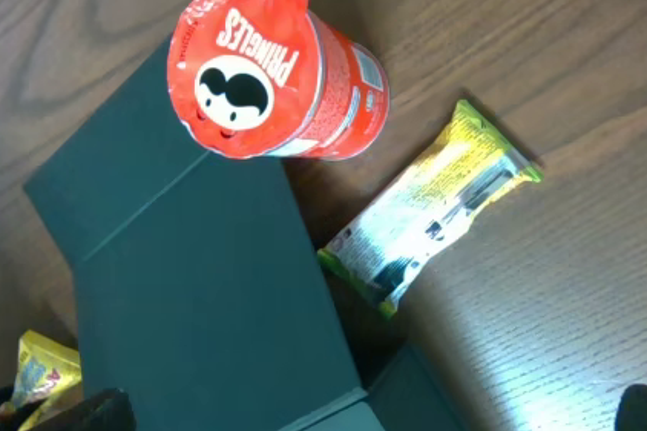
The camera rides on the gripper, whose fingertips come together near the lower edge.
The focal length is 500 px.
The lateral offset of the lid from the gripper fingertips is 4 inches left.
To line the gripper up with the red can, it should move 1 inch left and 2 inches up.
Only counting the approach direction, the lid is forward of the fingertip plane by 7 inches.
Moving straight along its axis, the tool tip reaches the level of the red can after 5 inches.
